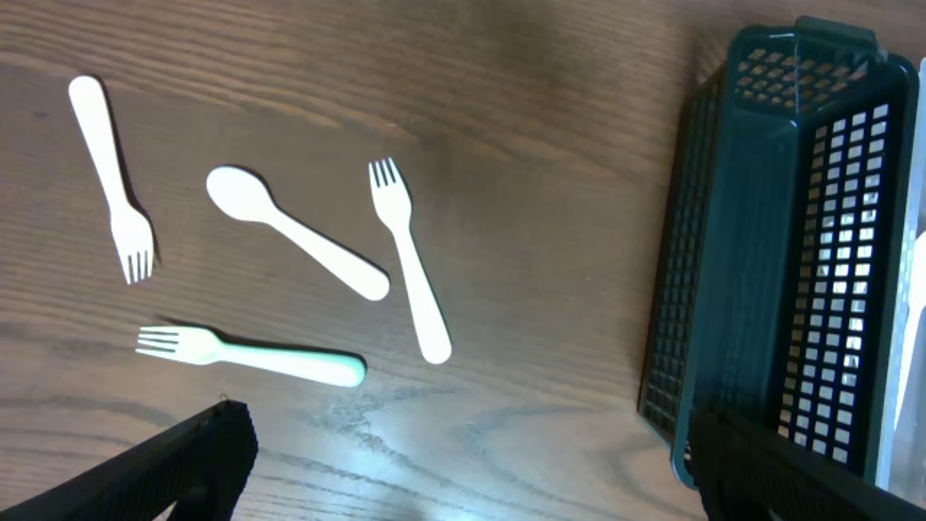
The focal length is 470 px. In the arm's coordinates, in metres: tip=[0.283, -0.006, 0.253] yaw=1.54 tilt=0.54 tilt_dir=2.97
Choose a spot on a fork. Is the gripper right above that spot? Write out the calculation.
Fork: at (133, 236)
Going straight down, the gripper lands at: (436, 332)
Gap right in the image: about -0.224 m
Gap up in the image: about 0.069 m
Image right, in the arm's axes = (cos(yaw), sin(yaw)) = (cos(1.54), sin(1.54)) = (0.031, 1.000)
Image up, in the arm's axes = (-sin(yaw), cos(yaw)) = (-1.000, 0.031)
Move = gap right * image right + gap up * image up = -0.224 * (0.031, 1.000) + 0.069 * (-1.000, 0.031) = (-0.076, -0.222) m
Goal = tip + move = (0.283, -0.006) + (-0.076, -0.222) = (0.207, -0.228) m
Length of the move = sqrt((-0.076)^2 + (-0.222)^2) = 0.235 m
Lined up (within 0.02 m)? 0.235 >= 0.02, so no
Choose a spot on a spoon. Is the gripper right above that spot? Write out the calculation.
Spoon: at (239, 193)
Going straight down, the gripper lands at: (436, 332)
Gap right in the image: about -0.149 m
Gap up in the image: about 0.103 m
Image right, in the arm's axes = (cos(yaw), sin(yaw)) = (cos(1.54), sin(1.54)) = (0.031, 1.000)
Image up, in the arm's axes = (-sin(yaw), cos(yaw)) = (-1.000, 0.031)
Move = gap right * image right + gap up * image up = -0.149 * (0.031, 1.000) + 0.103 * (-1.000, 0.031) = (-0.108, -0.146) m
Goal = tip + move = (0.283, -0.006) + (-0.108, -0.146) = (0.175, -0.152) m
Length of the move = sqrt((-0.108)^2 + (-0.146)^2) = 0.182 m
Lined up (within 0.02 m)? 0.182 >= 0.02, so no
